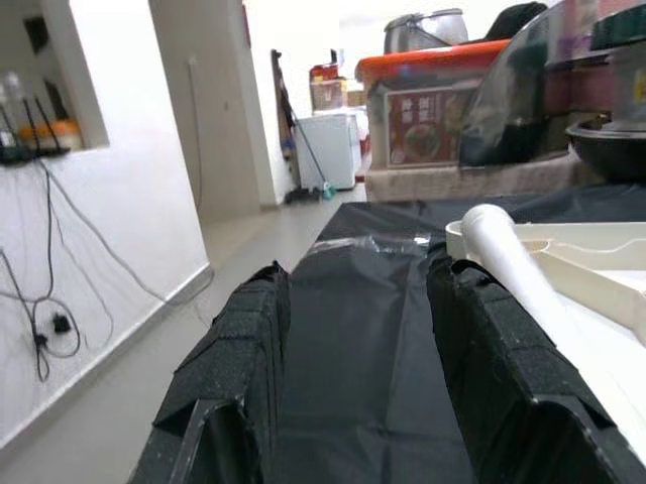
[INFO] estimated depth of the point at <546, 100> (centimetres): 100.8
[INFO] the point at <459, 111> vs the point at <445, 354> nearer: point at <445, 354>
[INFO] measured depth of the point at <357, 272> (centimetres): 49.4
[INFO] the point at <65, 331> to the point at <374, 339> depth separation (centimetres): 103.0
